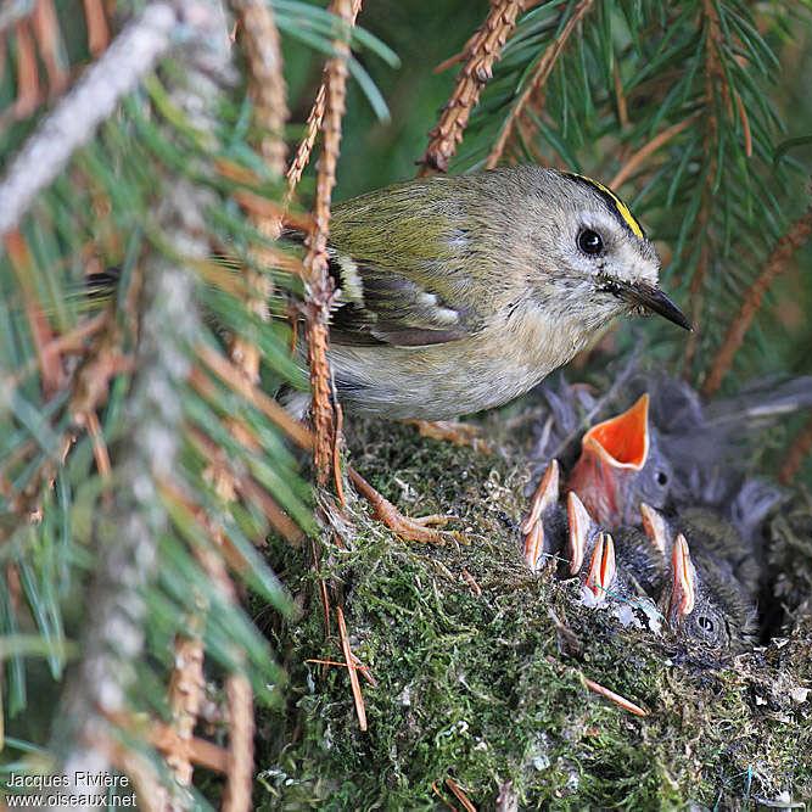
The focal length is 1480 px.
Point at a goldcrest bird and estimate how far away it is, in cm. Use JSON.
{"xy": [477, 286], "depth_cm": 19.4}
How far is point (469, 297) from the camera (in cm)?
19.3
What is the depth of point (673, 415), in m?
0.230
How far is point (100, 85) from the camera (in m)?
0.107
